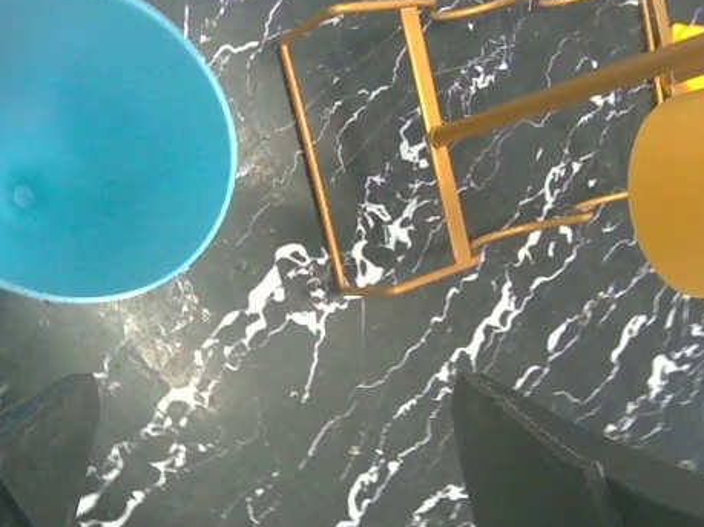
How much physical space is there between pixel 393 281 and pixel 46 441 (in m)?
0.323

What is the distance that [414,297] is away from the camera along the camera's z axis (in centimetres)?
43.0

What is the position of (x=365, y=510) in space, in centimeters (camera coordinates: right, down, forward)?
(0.8, 15.3, 40.5)

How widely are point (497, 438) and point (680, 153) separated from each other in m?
0.174

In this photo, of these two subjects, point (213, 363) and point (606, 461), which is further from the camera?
point (213, 363)

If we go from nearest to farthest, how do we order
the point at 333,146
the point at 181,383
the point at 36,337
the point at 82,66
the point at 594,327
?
the point at 82,66
the point at 36,337
the point at 181,383
the point at 333,146
the point at 594,327

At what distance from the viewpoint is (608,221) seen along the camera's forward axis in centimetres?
53.9

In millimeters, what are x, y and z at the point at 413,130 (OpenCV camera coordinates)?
(37, -83, 434)

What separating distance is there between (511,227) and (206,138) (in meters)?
0.328

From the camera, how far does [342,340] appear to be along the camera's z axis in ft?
1.310

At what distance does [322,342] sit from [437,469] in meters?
0.124

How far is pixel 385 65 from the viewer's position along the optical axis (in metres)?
0.424

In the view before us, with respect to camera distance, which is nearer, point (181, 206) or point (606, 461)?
point (606, 461)

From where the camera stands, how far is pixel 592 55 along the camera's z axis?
53.4cm

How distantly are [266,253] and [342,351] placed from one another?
0.077m

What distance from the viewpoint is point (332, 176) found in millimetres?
399

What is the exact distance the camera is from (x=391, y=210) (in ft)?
1.388

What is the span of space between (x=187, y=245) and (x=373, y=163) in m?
0.248

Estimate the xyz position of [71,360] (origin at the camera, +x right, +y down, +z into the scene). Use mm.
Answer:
(-137, 48, 311)

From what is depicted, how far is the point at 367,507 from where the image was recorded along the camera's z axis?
40.5 centimetres

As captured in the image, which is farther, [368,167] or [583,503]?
[368,167]

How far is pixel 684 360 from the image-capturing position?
1.945 ft

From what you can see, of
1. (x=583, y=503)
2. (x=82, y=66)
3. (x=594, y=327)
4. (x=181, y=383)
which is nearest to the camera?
(x=583, y=503)
